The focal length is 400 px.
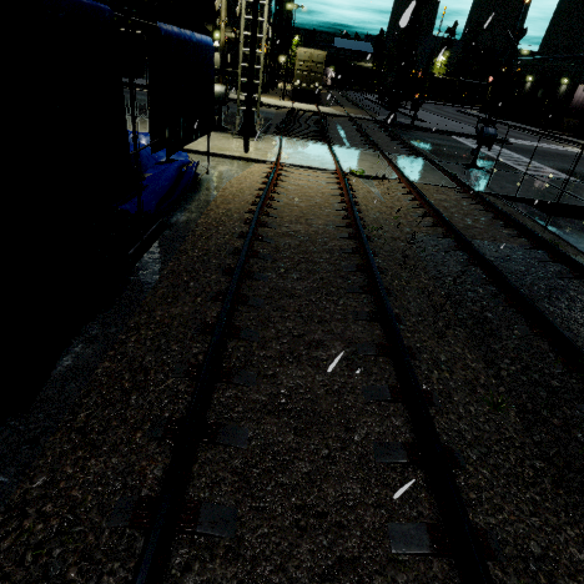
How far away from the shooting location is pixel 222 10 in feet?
51.7

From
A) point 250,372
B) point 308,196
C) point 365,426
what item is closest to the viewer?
point 365,426

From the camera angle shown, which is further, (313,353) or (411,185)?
(411,185)

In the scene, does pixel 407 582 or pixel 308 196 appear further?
pixel 308 196

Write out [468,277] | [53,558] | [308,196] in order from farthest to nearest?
[308,196]
[468,277]
[53,558]

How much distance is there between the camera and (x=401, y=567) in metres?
2.61

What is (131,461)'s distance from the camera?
305 cm

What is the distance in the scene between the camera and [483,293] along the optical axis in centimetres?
662

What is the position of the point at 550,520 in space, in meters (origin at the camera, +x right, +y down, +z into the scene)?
(2.10, 1.86, 3.14)

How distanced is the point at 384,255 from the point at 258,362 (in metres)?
4.08

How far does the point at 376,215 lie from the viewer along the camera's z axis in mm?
9810

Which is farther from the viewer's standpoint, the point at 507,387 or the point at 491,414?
the point at 507,387

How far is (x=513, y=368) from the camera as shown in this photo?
494 centimetres

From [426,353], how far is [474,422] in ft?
3.49

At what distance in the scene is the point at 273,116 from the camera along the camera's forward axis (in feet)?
88.9

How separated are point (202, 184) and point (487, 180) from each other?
1130 cm

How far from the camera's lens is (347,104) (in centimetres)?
4384

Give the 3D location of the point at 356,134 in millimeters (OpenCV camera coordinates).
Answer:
(3791, -9269, 24103)

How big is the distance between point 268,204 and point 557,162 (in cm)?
2518

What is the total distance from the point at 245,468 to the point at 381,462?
1.16 metres

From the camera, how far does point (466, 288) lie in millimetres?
6813

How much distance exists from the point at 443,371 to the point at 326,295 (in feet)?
6.47

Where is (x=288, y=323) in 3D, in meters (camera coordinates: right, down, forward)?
(-0.04, 0.41, 5.05)
